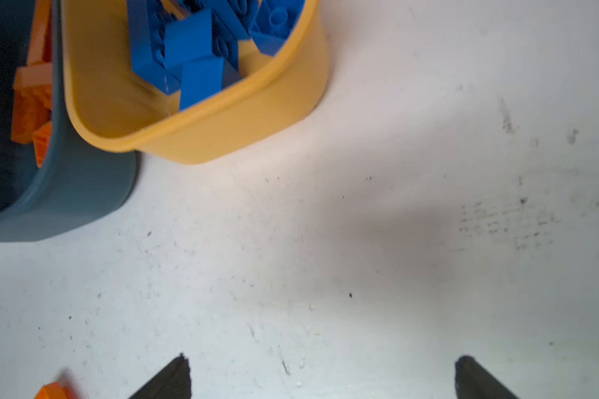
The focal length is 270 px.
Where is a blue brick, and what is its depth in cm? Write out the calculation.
Pixel: (198, 37)
Endpoints: (165, 48), (232, 37)
Size in pixels = sqrt((232 - 165)**2 + (48 - 37)**2) = 68 px
Real size ~ 4.7 cm
Distance = focal length * real size / size in pixels = 270 * 4.7 / 68 = 18.7 cm
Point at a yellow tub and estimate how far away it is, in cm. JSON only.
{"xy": [124, 117], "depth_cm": 18.5}
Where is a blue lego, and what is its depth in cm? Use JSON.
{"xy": [281, 8], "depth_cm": 17.7}
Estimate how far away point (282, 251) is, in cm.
17.9
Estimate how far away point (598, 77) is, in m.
0.144
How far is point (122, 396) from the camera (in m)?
0.197
